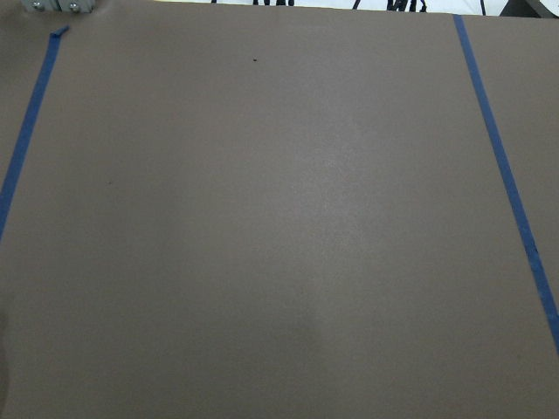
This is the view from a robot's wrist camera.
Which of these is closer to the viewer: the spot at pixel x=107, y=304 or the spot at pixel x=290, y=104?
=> The spot at pixel x=107, y=304.
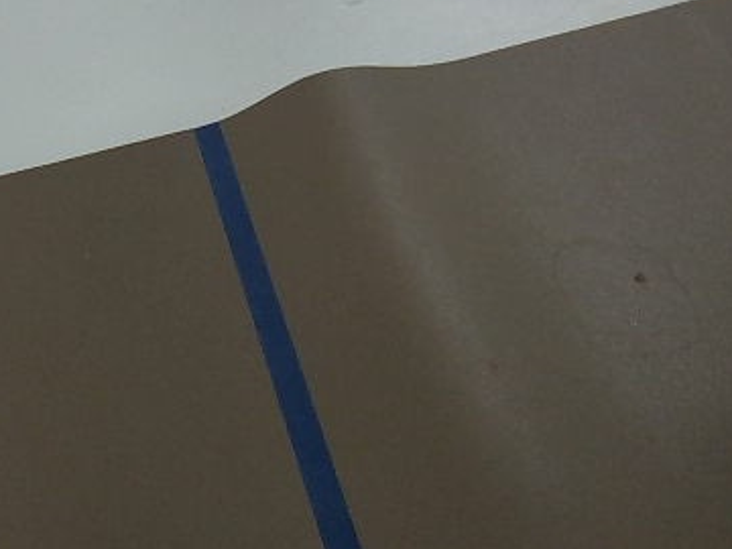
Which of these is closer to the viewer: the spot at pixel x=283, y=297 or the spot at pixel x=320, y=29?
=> The spot at pixel x=283, y=297.
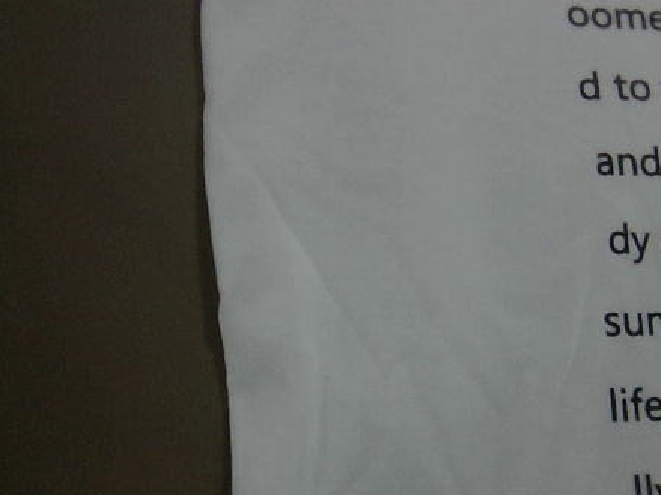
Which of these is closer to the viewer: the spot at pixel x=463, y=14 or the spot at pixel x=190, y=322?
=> The spot at pixel x=190, y=322.
